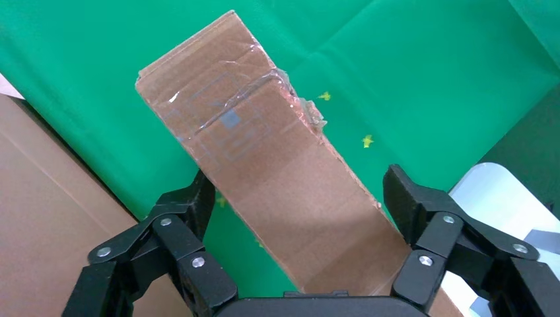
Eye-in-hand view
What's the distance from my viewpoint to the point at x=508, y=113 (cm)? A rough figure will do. 41 centimetres
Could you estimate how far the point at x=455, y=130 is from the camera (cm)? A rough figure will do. 40 centimetres
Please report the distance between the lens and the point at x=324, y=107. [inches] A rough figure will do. 14 inches
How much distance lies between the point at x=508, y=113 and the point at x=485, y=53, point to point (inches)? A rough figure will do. 4 inches
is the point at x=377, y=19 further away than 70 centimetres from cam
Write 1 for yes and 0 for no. 0
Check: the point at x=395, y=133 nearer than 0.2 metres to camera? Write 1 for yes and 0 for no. 0
